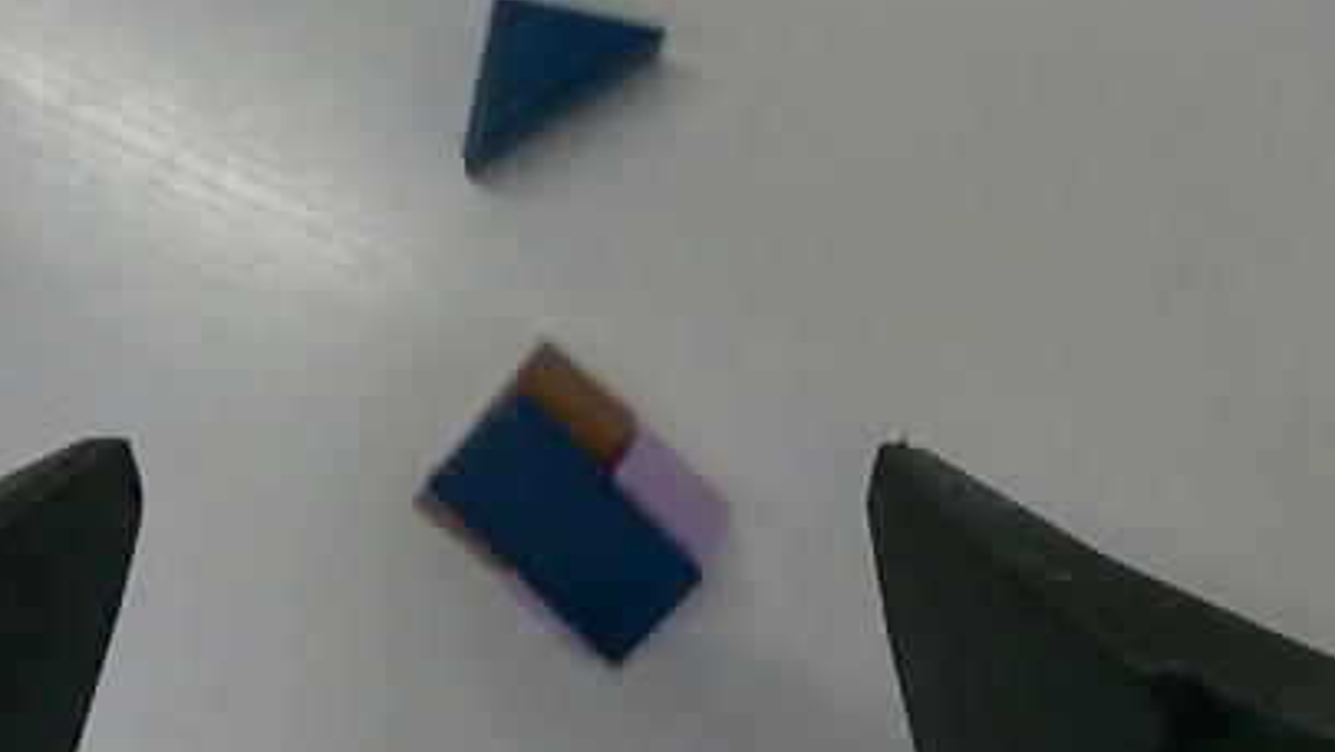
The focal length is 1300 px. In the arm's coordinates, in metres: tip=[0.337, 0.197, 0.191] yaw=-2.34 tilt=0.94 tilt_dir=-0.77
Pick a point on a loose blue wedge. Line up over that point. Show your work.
Loose blue wedge: at (548, 74)
Where the gripper would land: (522, 435)
Error right in the picture ≈ 0.006 m
Error up in the picture ≈ 0.082 m
Picture right, in the arm's axes = (cos(yaw), sin(yaw)) = (cos(-2.34), sin(-2.34)) = (-0.696, -0.718)
Picture up, in the arm's axes = (-sin(yaw), cos(yaw)) = (0.718, -0.696)
Move = error right × picture right + error up × picture up = 0.006 × (-0.696, -0.718) + 0.082 × (0.718, -0.696) = (0.055, -0.061) m
New position = tip + move = (0.337, 0.197) + (0.055, -0.061) = (0.392, 0.136) m
Length of the move = √(0.055² + (-0.061)²) = 0.082 m
Lined up to begin with (within 0.02 m)? 0.082 ≥ 0.02, so no
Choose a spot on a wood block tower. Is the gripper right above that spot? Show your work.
Wood block tower: at (575, 499)
Where the gripper would land: (522, 435)
Error right in the picture ≈ 0.011 m
Error up in the picture ≈ -0.014 m
Picture right, in the arm's axes = (cos(yaw), sin(yaw)) = (cos(-2.34), sin(-2.34)) = (-0.696, -0.718)
Picture up, in the arm's axes = (-sin(yaw), cos(yaw)) = (0.718, -0.696)
Move = error right × picture right + error up × picture up = 0.011 × (-0.696, -0.718) + (-0.014) × (0.718, -0.696) = (-0.018, 0.002) m
New position = tip + move = (0.337, 0.197) + (-0.018, 0.002) = (0.319, 0.199) m
Length of the move = √((-0.018)² + 0.002²) = 0.018 m
Lined up (within 0.02 m)? 0.018 < 0.02, so yes
